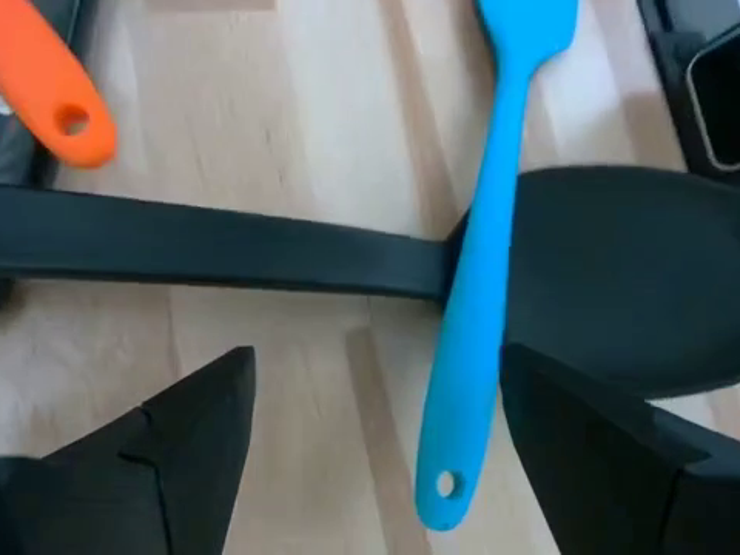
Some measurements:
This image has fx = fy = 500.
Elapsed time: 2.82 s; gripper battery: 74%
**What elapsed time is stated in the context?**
2.82 s

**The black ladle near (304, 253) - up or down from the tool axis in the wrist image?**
up

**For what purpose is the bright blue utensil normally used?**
Scraping, spreading or stirring food

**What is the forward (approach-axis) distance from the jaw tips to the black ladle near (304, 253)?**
approx. 1.9 cm

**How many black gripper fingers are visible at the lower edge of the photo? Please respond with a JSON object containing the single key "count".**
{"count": 2}

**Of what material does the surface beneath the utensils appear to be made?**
The surface appears to be made of wood.

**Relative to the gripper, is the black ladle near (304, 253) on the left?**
yes

